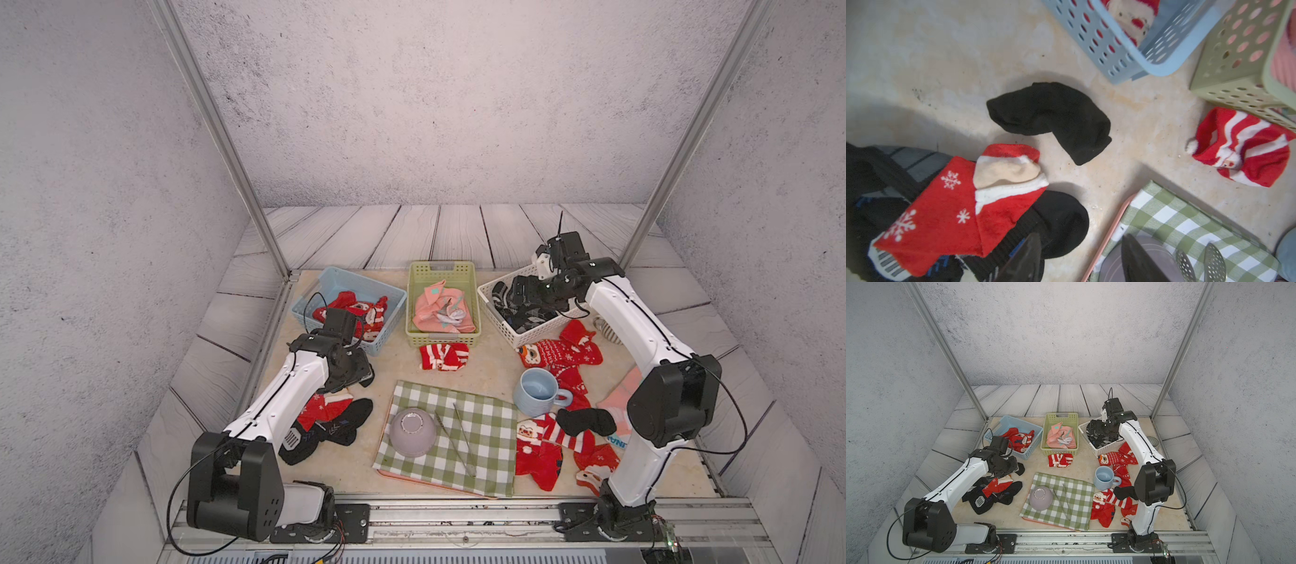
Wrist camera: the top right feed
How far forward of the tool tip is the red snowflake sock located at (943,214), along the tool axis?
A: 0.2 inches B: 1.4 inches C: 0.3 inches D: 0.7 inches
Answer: B
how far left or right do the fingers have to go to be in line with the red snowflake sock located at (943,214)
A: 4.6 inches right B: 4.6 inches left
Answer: B
